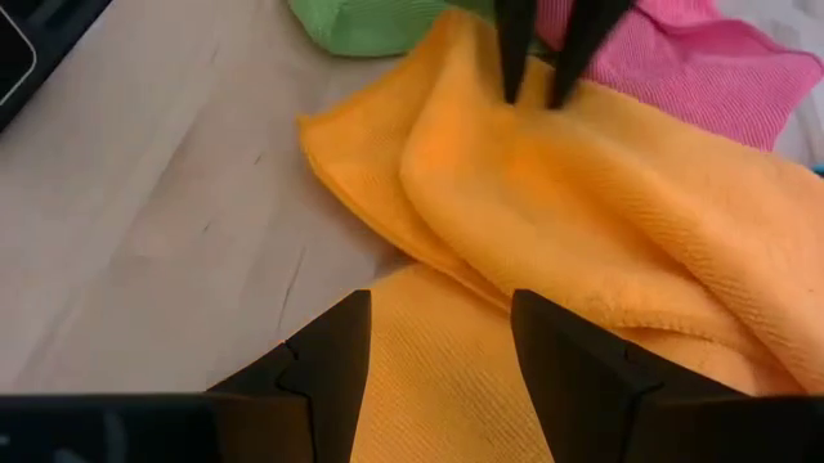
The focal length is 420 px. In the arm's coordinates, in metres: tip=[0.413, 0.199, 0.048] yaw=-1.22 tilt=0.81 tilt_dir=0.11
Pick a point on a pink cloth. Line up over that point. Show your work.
Pink cloth: pixel (690, 59)
Where the gripper would land: (408, 334)
Gap right in the picture: about 0.173 m
Gap up in the picture: about 0.171 m
Picture right, in the arm's axes = (cos(yaw), sin(yaw)) = (cos(-1.22), sin(-1.22)) = (0.344, -0.939)
Picture up, in the arm's axes = (-sin(yaw), cos(yaw)) = (0.939, 0.344)
Move = gap right * picture right + gap up * picture up = 0.173 * (0.344, -0.939) + 0.171 * (0.939, 0.344) = (0.220, -0.104) m
Goal = tip + move = (0.413, 0.199) + (0.220, -0.104) = (0.633, 0.095) m
Distance to move = sqrt(0.220^2 + (-0.104)^2) = 0.243 m
Lined up already (within 0.02 m)? 0.243 >= 0.02, so no
